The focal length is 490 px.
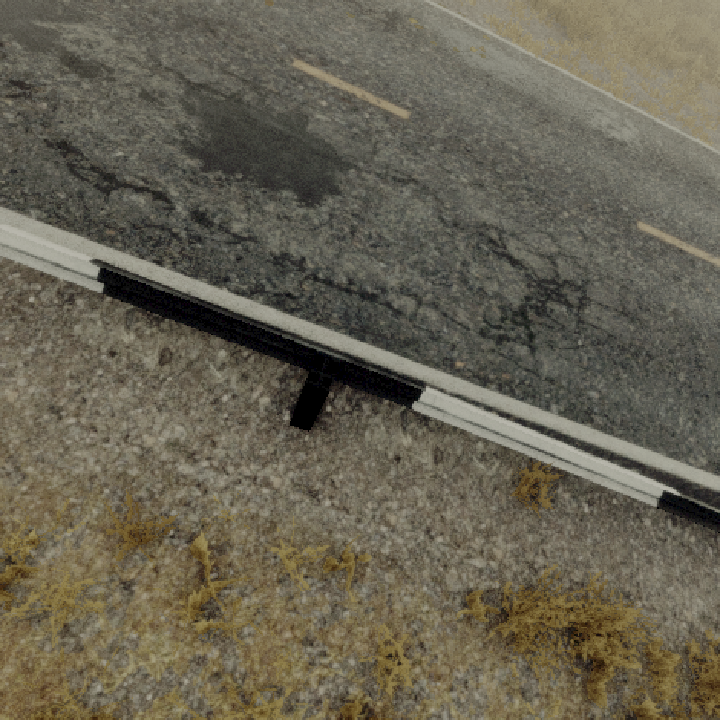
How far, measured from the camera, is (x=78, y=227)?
14.8ft

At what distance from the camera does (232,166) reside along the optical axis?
5318 mm

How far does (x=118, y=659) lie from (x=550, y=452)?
3474mm

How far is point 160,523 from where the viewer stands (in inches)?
139

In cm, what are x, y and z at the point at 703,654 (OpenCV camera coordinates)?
(286, 245, 362)

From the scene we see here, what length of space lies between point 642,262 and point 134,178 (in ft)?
19.8

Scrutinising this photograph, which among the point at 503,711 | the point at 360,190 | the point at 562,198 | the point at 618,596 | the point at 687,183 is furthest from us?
the point at 687,183

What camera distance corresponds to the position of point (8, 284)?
167 inches

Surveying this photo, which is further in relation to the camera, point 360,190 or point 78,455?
point 360,190

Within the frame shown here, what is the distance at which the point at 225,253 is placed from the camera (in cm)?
476

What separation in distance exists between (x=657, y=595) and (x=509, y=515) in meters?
1.62

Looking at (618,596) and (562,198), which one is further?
(562,198)

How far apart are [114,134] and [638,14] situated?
1246cm

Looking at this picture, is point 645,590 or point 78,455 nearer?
point 78,455

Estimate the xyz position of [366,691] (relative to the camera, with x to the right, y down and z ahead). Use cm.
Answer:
(5, 235, 324)

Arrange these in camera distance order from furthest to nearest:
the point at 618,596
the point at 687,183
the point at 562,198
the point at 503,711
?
the point at 687,183, the point at 562,198, the point at 618,596, the point at 503,711

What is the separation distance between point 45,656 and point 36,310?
101 inches

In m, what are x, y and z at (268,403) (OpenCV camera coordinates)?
(-0.76, 0.40, 4.24)

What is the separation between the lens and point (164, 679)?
9.97ft

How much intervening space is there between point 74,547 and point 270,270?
2.77 m

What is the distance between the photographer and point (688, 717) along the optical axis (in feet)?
11.9

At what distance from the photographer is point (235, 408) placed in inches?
164

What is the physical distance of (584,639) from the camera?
379 cm
